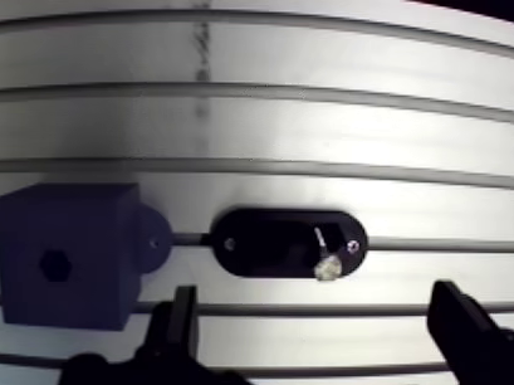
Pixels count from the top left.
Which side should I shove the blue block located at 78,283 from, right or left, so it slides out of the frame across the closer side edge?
right

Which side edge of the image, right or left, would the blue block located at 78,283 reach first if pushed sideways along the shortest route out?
left

